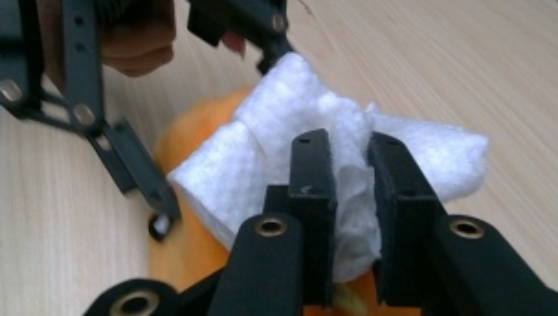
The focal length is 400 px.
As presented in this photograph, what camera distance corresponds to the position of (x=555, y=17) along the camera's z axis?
17.49 inches

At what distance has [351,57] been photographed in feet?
1.144

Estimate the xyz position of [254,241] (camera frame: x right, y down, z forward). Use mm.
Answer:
(-4, 13, 65)

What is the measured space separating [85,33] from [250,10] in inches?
2.44

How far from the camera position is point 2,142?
25.5cm

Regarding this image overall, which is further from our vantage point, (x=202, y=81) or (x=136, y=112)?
(x=202, y=81)

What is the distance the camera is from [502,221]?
250 millimetres

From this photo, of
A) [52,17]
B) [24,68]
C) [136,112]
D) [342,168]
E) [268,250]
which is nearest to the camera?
[268,250]

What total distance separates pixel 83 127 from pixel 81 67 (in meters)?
0.021

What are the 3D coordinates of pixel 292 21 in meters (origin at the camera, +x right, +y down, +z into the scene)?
(0.014, -0.132, 0.378)

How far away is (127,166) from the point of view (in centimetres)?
14.2

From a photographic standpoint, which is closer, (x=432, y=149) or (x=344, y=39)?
(x=432, y=149)

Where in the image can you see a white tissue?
[283, 142]

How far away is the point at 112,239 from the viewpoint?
0.221 meters

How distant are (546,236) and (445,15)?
0.883 ft

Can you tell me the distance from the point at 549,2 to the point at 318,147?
1.769 ft

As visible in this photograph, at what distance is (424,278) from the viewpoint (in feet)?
0.236

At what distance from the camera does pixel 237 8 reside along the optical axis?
161mm
